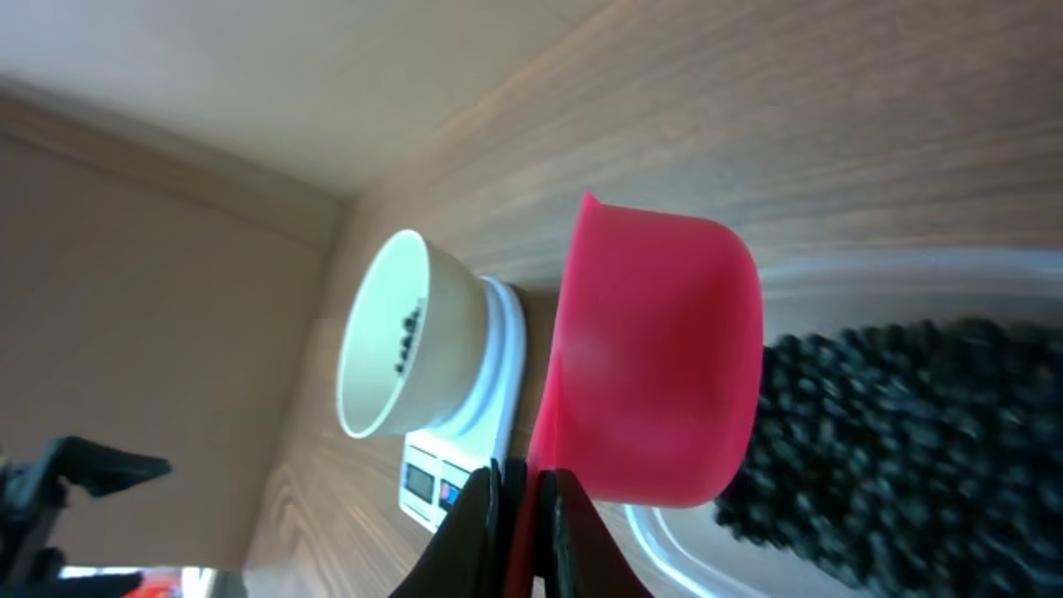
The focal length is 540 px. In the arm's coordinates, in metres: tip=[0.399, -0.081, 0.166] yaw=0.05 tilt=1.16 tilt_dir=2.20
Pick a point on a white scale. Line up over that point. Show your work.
White scale: at (449, 449)
Where the gripper would land: (874, 523)
Error right in the picture ≈ -0.320 m
Error up in the picture ≈ 0.069 m
Picture right, in the arm's axes = (cos(yaw), sin(yaw)) = (cos(0.05), sin(0.05)) = (0.999, 0.050)
Picture up, in the arm's axes = (-sin(yaw), cos(yaw)) = (-0.050, 0.999)
Move = error right · picture right + error up · picture up = -0.320 · (0.999, 0.050) + 0.069 · (-0.050, 0.999) = (-0.323, 0.053) m
Target = tip + move = (0.399, -0.081) + (-0.323, 0.053) = (0.076, -0.028) m
Distance to move = √((-0.323)² + 0.053²) = 0.327 m
Lined up to begin with (within 0.02 m)? 0.327 ≥ 0.02, so no
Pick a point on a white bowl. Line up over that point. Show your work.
White bowl: at (444, 348)
Where the gripper would land: (874, 523)
Error right in the picture ≈ -0.233 m
Error up in the picture ≈ 0.120 m
Picture right, in the arm's axes = (cos(yaw), sin(yaw)) = (cos(0.05), sin(0.05)) = (0.999, 0.050)
Picture up, in the arm's axes = (-sin(yaw), cos(yaw)) = (-0.050, 0.999)
Move = error right · picture right + error up · picture up = -0.233 · (0.999, 0.050) + 0.120 · (-0.050, 0.999) = (-0.239, 0.108) m
Target = tip + move = (0.399, -0.081) + (-0.239, 0.108) = (0.160, 0.027) m
Distance to move = √((-0.239)² + 0.108²) = 0.262 m
Lined up to begin with (within 0.02 m)? 0.262 ≥ 0.02, so no
